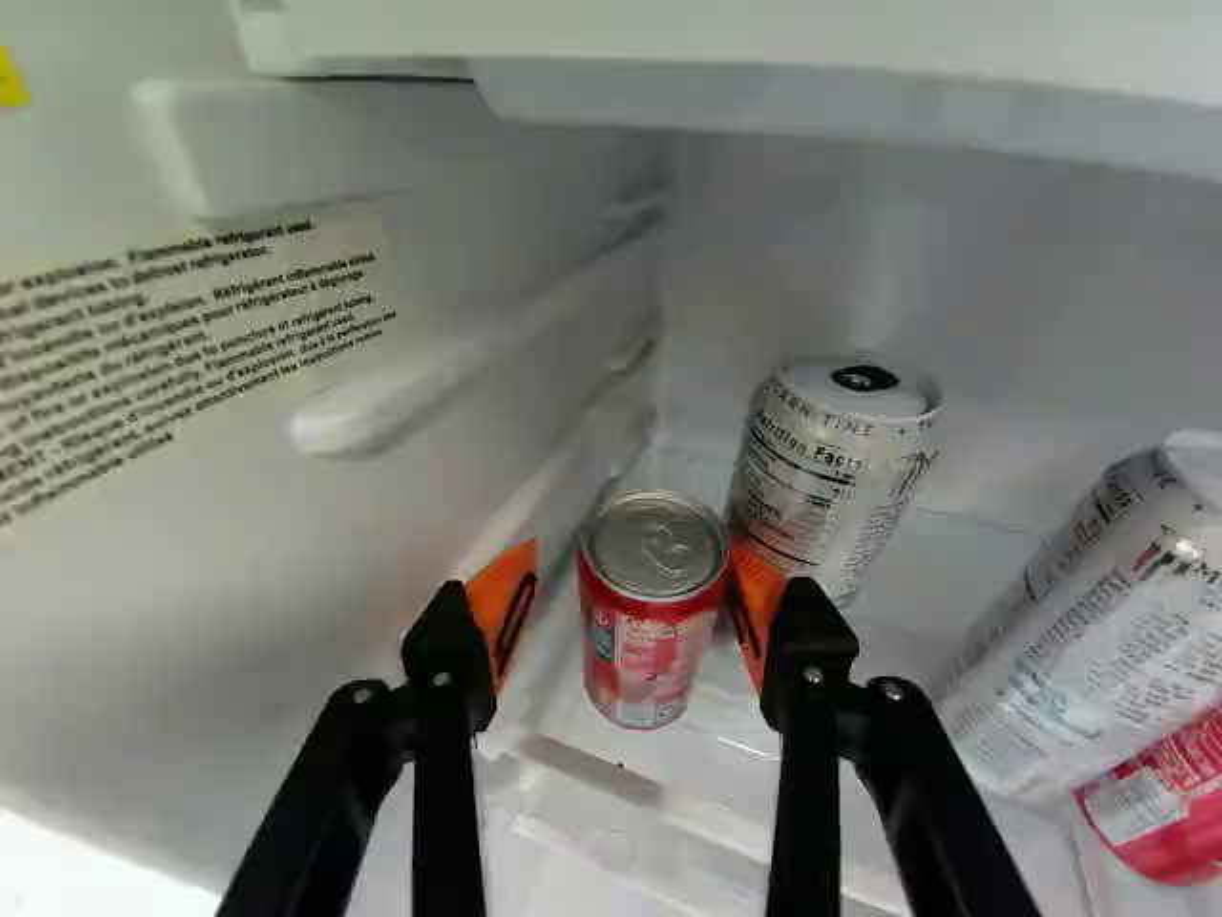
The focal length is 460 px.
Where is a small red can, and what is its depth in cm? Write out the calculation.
Pixel: (652, 554)
Edges: (581, 610), (718, 610)
Size in pixels = 718 − 581 = 137 px
Actual size ≈ 5.1 cm
Distance from the camera = focal length × actual size ÷ size in pixels = 460 × 5.1 ÷ 137 = 17.1 cm
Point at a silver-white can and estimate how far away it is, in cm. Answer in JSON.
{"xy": [833, 459], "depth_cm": 14.7}
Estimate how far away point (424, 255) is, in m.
0.124
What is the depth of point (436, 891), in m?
0.077
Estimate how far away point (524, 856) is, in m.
0.315
